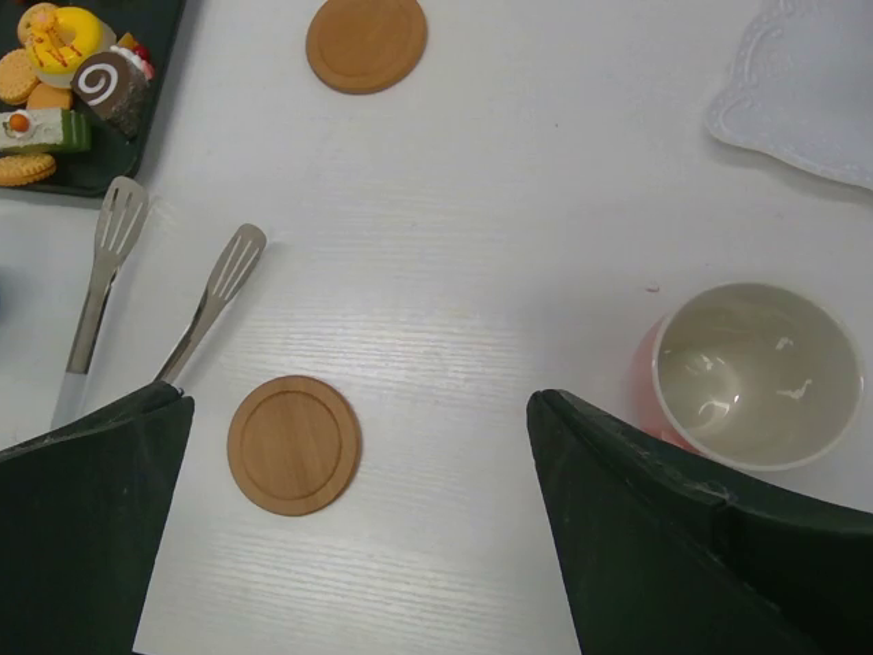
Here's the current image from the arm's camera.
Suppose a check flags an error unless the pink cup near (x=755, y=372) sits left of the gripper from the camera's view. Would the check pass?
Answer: no
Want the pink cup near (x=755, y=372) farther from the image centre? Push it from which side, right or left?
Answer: left
